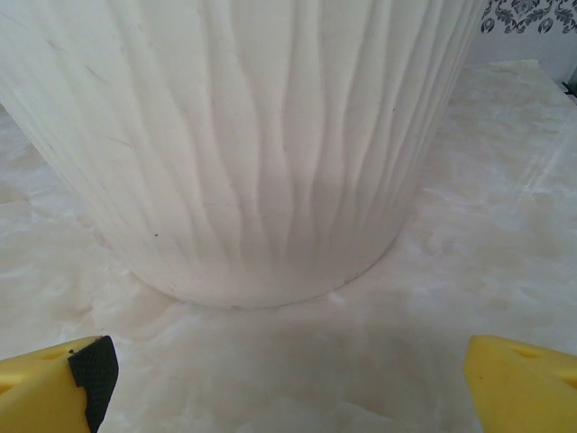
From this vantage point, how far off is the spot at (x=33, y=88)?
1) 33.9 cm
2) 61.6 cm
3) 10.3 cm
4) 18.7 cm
3
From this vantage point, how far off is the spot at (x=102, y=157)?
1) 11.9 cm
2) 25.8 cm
1
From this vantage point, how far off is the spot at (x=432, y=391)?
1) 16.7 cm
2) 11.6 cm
1
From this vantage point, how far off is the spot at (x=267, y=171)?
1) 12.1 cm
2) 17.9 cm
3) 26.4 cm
1
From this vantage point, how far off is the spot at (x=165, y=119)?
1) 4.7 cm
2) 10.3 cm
2
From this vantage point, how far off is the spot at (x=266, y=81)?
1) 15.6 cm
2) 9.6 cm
2
